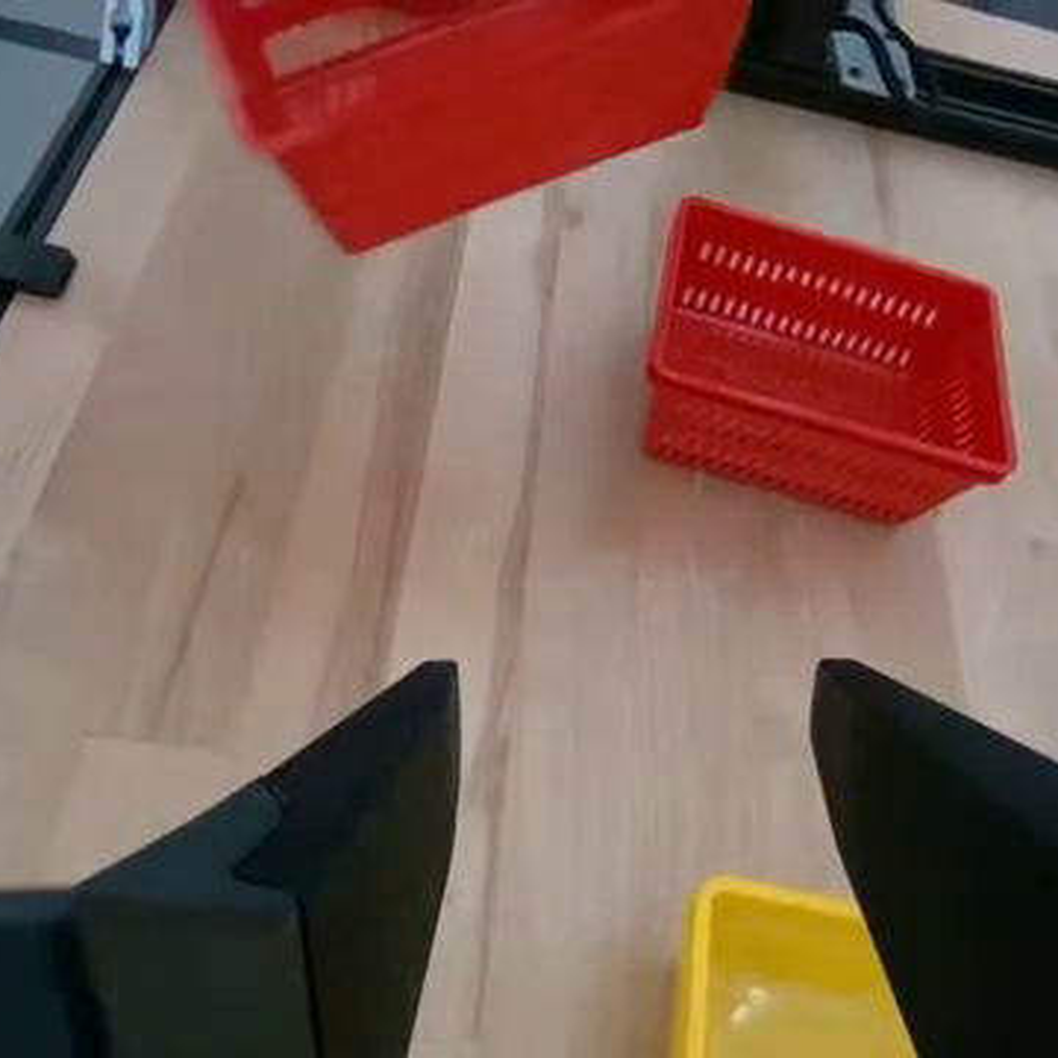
Rotate the picture 90 degrees clockwise: which edge, top or bottom, is the red basket near 824,371 now closer to?
[A] top
[B] bottom
-> B
Viewed in portrait after a clockwise quarter-turn, does the red basket near 824,371 lie toward the bottom or top?
[A] top
[B] bottom
-> B
